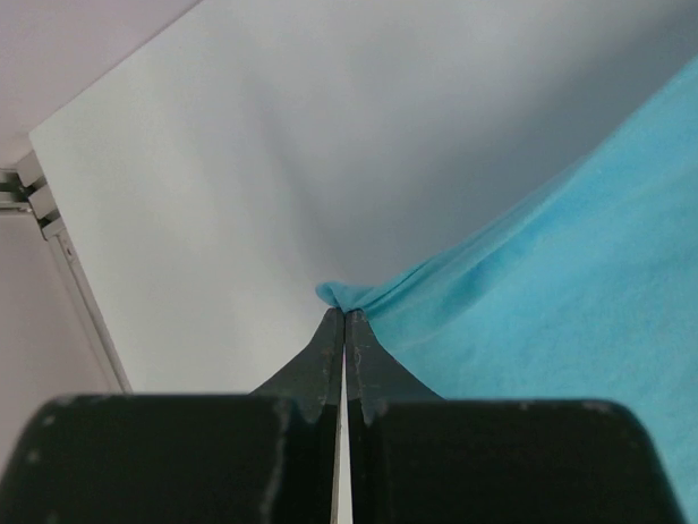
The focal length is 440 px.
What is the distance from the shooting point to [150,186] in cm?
30.4

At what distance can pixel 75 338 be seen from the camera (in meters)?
0.39

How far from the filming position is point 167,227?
30.4 cm

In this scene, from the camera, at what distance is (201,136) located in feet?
0.94

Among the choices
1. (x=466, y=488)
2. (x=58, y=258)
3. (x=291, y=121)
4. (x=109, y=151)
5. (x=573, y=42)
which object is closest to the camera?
(x=466, y=488)

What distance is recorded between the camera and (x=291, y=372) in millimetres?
91

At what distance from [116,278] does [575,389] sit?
1.007 ft

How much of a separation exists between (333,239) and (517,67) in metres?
0.13

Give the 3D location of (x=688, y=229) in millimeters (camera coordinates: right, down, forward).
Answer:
(143, -14, 184)

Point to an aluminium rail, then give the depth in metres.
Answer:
(51, 236), 0.371 metres

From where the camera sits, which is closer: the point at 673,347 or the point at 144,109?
the point at 673,347

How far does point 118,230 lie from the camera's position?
1.047 ft

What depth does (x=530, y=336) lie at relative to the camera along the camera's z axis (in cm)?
19.8

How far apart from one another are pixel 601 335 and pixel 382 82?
0.552ft

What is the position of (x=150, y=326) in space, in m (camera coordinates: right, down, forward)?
(-0.145, 0.047, 0.322)

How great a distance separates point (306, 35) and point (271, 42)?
2.3 cm

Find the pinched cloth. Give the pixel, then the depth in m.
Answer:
[357,295], 0.149 m

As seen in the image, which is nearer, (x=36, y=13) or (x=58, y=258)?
(x=36, y=13)

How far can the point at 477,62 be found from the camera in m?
0.23
